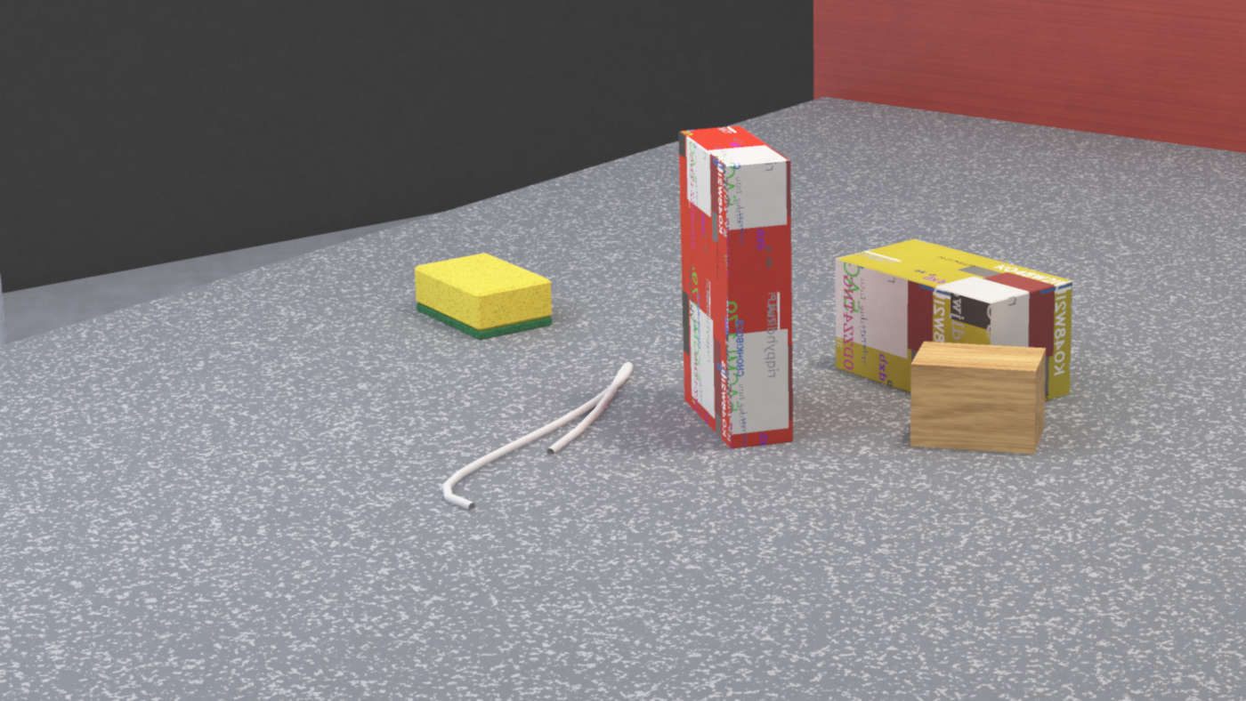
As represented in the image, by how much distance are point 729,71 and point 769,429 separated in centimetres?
412.1

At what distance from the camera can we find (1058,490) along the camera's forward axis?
1.466 metres

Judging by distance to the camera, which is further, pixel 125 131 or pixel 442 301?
pixel 125 131

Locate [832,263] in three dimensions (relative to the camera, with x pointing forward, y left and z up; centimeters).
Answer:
(192.6, -15.2, 6.3)

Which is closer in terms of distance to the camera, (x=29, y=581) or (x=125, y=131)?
(x=29, y=581)

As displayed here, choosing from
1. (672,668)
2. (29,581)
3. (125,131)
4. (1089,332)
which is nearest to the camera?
(672,668)

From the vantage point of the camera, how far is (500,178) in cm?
535.9

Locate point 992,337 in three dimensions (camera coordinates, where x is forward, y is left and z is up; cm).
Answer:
(157.1, -21.9, 0.8)

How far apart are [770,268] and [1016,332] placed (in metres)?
0.167

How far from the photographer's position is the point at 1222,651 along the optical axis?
1.253m

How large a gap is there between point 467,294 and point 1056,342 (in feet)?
1.317

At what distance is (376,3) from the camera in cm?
510.7

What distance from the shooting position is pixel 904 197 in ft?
6.913

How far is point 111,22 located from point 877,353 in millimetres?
3392

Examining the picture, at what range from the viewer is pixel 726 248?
151.1cm

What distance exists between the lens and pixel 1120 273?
1881mm

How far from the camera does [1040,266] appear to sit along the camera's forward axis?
1904mm
